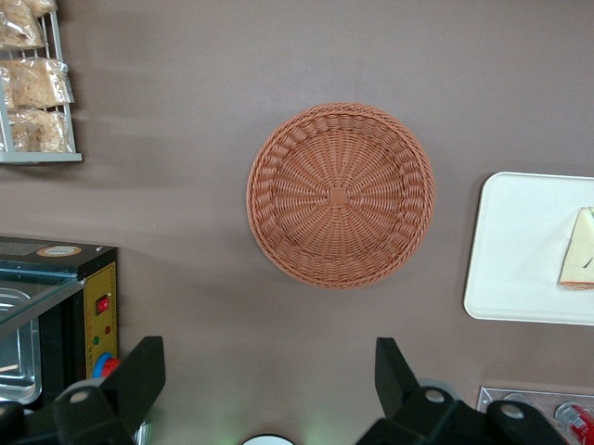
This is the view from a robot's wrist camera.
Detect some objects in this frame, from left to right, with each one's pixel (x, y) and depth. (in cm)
metal tray: [19, 350], 55.5 cm
plastic bagged bread: [32, 130], 55.4 cm
plastic bagged bread: [36, 82], 54.4 cm
gray wire rack: [52, 48], 56.7 cm
black toaster oven: [58, 319], 52.2 cm
brown wicker basket: [340, 195], 60.6 cm
white rectangular tray: [524, 224], 62.1 cm
clear plastic container: [548, 403], 68.8 cm

